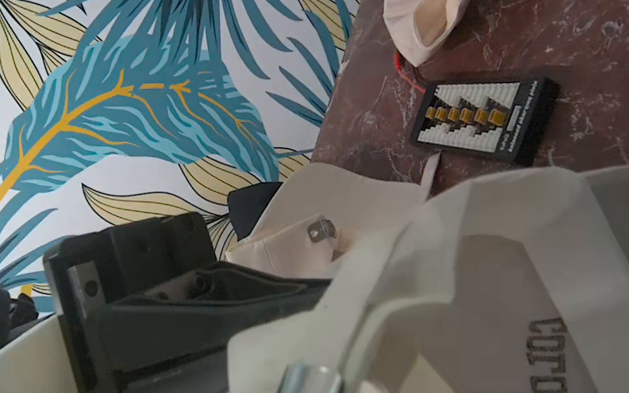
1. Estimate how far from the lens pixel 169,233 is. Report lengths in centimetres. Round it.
19cm.
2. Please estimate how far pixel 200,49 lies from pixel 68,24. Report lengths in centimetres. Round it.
20cm.
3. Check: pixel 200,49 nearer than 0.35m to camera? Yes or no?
No.
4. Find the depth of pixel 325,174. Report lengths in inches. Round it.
21in.
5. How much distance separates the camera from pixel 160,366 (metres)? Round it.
0.15m.
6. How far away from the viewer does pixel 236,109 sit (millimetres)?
772mm.
